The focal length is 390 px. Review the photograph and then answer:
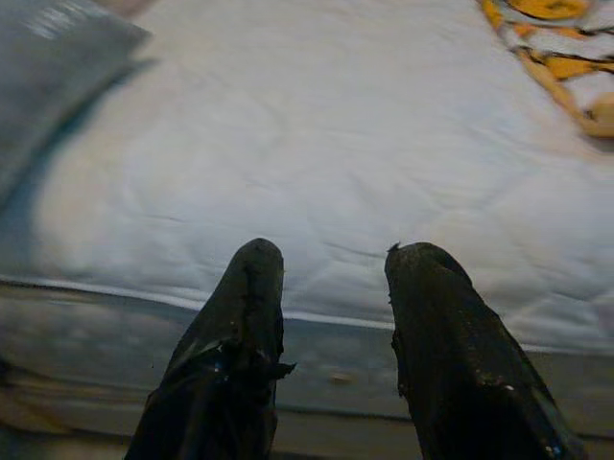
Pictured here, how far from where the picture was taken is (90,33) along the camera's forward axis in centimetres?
49.7

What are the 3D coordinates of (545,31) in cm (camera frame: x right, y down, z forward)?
(36.0, -29.6, 57.9)

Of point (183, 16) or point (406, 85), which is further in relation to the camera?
point (183, 16)

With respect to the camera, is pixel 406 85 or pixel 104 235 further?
pixel 406 85

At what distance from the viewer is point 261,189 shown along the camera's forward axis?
0.410m

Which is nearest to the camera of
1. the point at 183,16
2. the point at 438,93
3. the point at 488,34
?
the point at 438,93

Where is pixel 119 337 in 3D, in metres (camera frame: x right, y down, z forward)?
(-0.217, 0.127, 0.457)

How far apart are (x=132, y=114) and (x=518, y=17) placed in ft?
2.048

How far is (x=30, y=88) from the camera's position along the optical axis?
16.21 inches

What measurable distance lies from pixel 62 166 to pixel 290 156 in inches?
10.12

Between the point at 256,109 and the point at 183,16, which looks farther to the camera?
the point at 183,16

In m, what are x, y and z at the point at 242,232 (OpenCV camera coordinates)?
(-0.062, 0.004, 0.388)

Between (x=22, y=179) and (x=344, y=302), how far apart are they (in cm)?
36.1

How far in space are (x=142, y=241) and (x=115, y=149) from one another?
0.448 ft

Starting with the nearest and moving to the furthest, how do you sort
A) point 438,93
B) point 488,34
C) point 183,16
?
point 438,93
point 488,34
point 183,16

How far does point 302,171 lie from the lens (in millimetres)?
424

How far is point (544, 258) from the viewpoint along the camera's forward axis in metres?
0.348

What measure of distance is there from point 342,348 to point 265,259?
1.121 ft

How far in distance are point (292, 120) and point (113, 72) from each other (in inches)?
10.13

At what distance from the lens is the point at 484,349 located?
0.200ft

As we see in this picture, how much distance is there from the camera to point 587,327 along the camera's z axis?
1.139 feet

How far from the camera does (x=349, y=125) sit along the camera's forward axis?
0.477 metres

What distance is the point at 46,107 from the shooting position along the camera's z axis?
425mm
